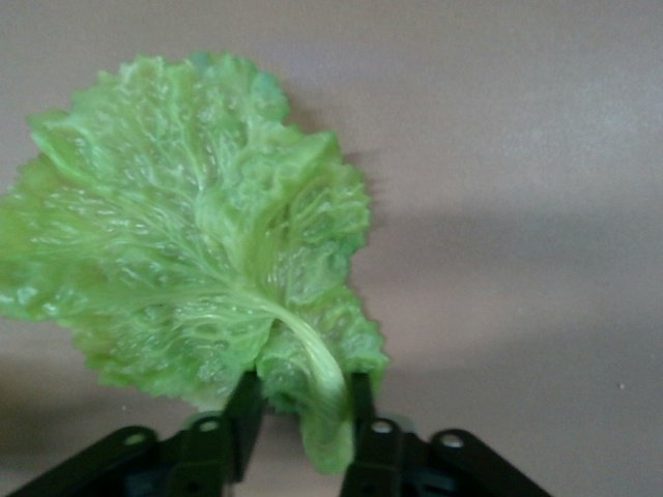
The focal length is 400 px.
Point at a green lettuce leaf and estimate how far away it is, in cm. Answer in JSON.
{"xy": [184, 230], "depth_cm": 11.9}
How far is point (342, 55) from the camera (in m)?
0.148
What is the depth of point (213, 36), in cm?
14.8
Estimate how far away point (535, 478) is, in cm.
16.3
